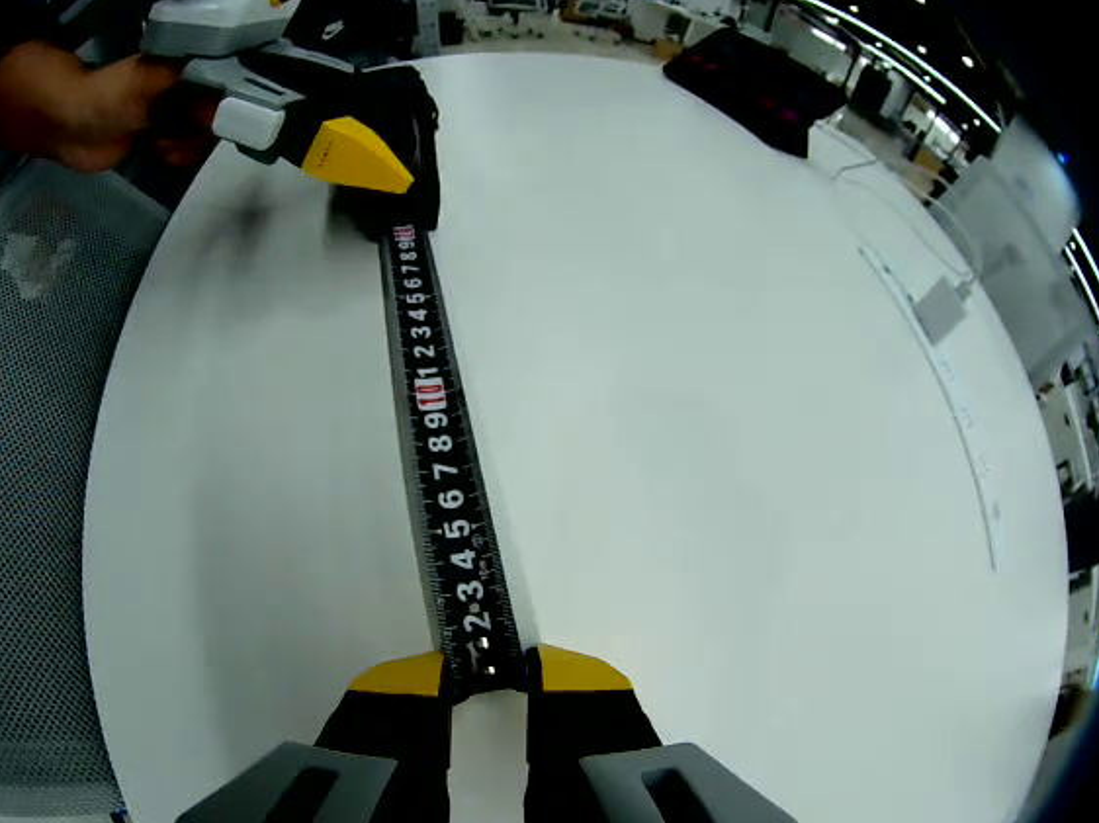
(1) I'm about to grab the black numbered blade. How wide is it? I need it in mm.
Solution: 22 mm
